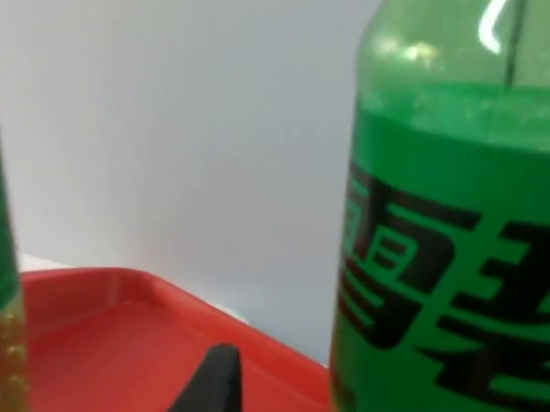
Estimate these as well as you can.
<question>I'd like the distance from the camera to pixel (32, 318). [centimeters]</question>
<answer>30.9</answer>
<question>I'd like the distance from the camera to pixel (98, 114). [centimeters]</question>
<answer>35.1</answer>
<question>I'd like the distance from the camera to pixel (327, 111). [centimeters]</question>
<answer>29.1</answer>
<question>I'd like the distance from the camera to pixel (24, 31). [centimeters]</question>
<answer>35.4</answer>
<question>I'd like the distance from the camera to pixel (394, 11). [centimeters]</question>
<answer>26.0</answer>
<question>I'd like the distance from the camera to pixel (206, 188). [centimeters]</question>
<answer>33.4</answer>
